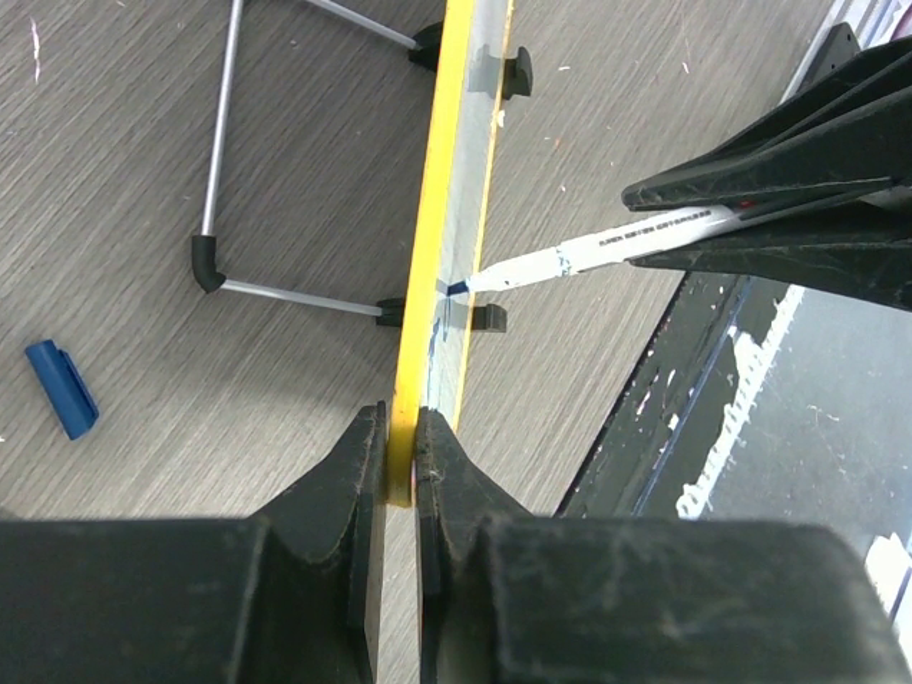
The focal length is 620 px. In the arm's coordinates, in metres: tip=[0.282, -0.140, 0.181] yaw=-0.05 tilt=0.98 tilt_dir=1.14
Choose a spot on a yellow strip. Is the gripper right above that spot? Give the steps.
Yellow strip: pixel (426, 264)
Spot straight below the gripper: (231, 386)
Offset right in the image ≈ -0.003 m
Offset up in the image ≈ 0.036 m
Image right, in the arm's axes = (cos(yaw), sin(yaw)) = (cos(-0.05), sin(-0.05)) = (0.999, -0.050)
Image up, in the arm's axes = (-sin(yaw), cos(yaw)) = (0.050, 0.999)
Move = offset right × image right + offset up × image up = -0.003 × (0.999, -0.050) + 0.036 × (0.050, 0.999) = (-0.001, 0.036) m
Target = tip + move = (0.282, -0.140) + (-0.001, 0.036) = (0.281, -0.104) m
Length of the move = √((-0.001)² + 0.036²) = 0.036 m
Lined up (within 0.02 m)? 0.036 ≥ 0.02, so no
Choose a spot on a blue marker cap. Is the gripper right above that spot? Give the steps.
Blue marker cap: pixel (59, 376)
Spot straight below the gripper: (231, 386)
Offset right in the image ≈ -0.072 m
Offset up in the image ≈ 0.007 m
Image right, in the arm's axes = (cos(yaw), sin(yaw)) = (cos(-0.05), sin(-0.05)) = (0.999, -0.050)
Image up, in the arm's axes = (-sin(yaw), cos(yaw)) = (0.050, 0.999)
Move = offset right × image right + offset up × image up = -0.072 × (0.999, -0.050) + 0.007 × (0.050, 0.999) = (-0.072, 0.011) m
Target = tip + move = (0.282, -0.140) + (-0.072, 0.011) = (0.210, -0.129) m
Length of the move = √((-0.072)² + 0.011²) = 0.073 m
Lined up (within 0.02 m)? 0.073 ≥ 0.02, so no
